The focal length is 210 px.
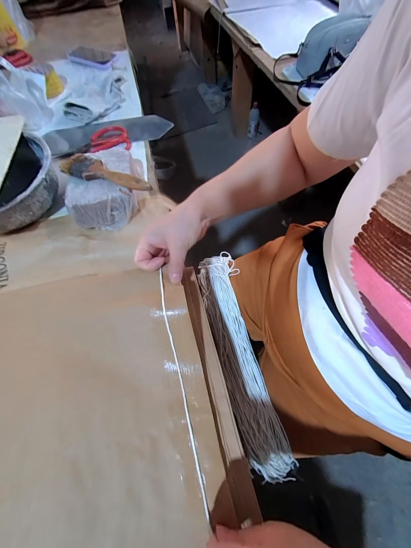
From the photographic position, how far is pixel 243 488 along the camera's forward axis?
0.791ft

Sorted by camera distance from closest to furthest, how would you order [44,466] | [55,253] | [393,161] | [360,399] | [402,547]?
[393,161]
[44,466]
[360,399]
[55,253]
[402,547]

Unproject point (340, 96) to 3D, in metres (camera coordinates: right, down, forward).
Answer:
(0.132, -0.174, 0.210)

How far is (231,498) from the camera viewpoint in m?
0.233

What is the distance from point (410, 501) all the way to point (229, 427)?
100.1cm

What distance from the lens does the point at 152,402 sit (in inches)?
10.22

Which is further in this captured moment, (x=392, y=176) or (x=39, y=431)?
(x=39, y=431)

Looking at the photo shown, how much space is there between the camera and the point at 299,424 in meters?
0.362

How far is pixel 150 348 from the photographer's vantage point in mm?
279

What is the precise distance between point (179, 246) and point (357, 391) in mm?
279

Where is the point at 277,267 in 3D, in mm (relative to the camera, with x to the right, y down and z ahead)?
(124, -11, 367)

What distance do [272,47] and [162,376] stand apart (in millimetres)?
1390

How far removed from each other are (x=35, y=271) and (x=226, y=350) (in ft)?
1.242

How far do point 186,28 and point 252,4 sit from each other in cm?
101.8

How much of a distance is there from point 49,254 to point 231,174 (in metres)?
0.342

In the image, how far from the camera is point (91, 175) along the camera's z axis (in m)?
0.378

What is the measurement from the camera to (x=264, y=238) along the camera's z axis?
1.151 metres

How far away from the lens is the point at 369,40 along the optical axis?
0.584 ft

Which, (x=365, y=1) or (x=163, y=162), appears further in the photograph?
(x=163, y=162)

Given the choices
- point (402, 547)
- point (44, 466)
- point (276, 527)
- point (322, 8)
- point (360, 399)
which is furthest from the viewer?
point (322, 8)

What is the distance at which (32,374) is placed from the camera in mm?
256

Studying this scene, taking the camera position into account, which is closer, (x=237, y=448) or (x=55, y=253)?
(x=237, y=448)

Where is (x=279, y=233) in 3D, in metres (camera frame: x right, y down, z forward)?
(0.393, -0.219, 1.141)
